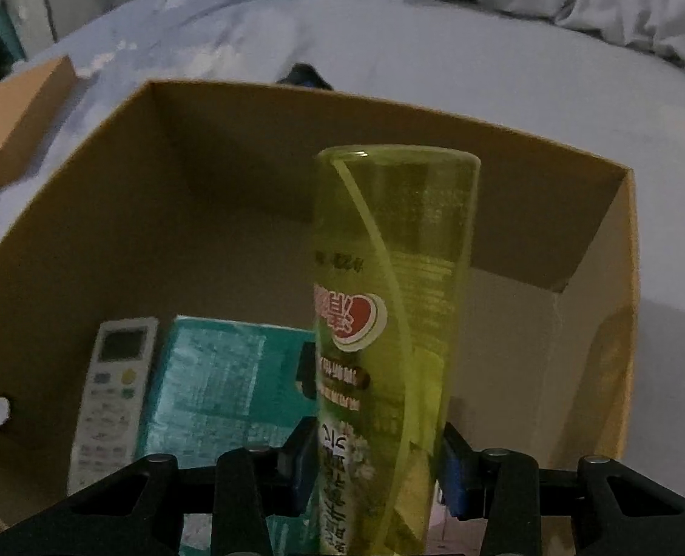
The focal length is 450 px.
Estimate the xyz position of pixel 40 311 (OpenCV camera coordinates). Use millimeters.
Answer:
(-180, 15, 228)

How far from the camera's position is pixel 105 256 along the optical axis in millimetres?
274

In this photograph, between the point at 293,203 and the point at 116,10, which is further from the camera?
the point at 116,10

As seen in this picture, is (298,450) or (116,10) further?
(116,10)

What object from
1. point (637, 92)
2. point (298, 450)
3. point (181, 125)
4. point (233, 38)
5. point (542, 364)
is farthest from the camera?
point (233, 38)

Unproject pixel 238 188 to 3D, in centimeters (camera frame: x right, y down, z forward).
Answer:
(-7.5, -6.5, 32.3)

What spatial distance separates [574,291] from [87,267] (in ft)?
0.985

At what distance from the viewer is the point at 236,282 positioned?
302 mm

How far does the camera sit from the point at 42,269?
22.3 centimetres

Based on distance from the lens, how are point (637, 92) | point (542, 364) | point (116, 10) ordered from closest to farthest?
point (542, 364) → point (637, 92) → point (116, 10)

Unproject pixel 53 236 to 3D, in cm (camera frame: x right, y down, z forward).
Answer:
(-16.8, -2.8, 22.7)

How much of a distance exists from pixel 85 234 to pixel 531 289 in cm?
28.7

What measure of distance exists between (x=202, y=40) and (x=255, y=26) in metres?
0.079

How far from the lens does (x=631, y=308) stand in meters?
0.143

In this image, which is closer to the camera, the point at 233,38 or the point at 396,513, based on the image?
the point at 396,513

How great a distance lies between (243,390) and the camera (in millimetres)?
201

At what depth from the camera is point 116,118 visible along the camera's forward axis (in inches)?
9.68

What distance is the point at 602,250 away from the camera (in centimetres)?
20.3

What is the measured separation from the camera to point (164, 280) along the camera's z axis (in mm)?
308

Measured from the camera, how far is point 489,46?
528 mm

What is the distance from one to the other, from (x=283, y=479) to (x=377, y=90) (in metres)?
0.437

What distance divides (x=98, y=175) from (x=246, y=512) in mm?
246

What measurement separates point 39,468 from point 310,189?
252 millimetres
